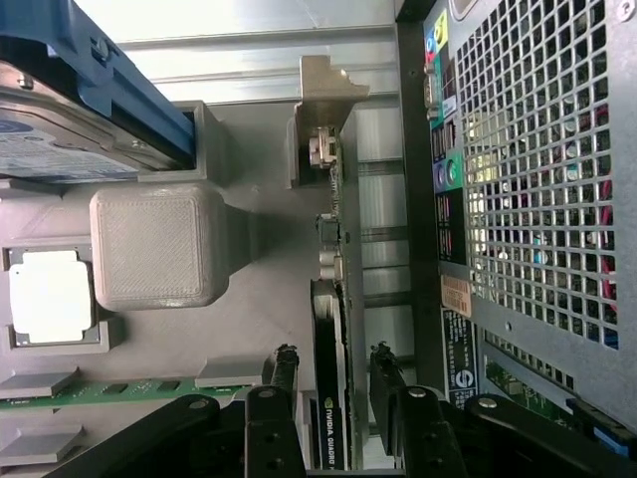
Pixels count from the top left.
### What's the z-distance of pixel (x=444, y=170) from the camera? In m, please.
Approx. 0.201 m

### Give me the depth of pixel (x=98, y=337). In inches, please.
Approx. 8.4 in

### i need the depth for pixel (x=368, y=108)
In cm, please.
Approx. 23.3 cm

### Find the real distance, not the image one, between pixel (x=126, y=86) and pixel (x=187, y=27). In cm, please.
Approx. 13.7 cm

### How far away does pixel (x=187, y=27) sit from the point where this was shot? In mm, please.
Approx. 229 mm

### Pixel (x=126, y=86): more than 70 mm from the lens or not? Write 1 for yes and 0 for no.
1

